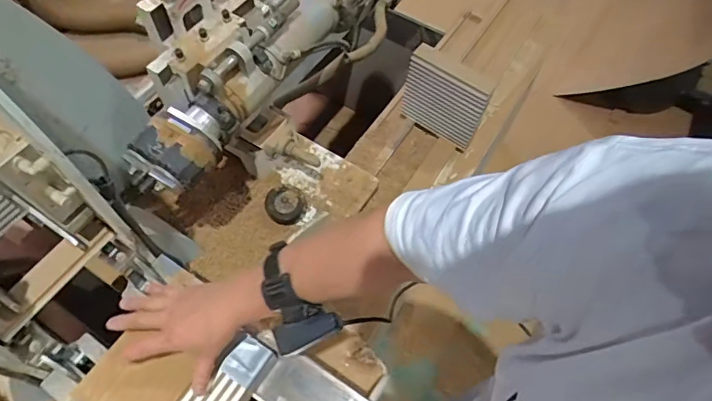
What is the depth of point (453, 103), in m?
1.00
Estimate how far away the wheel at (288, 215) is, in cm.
93.2
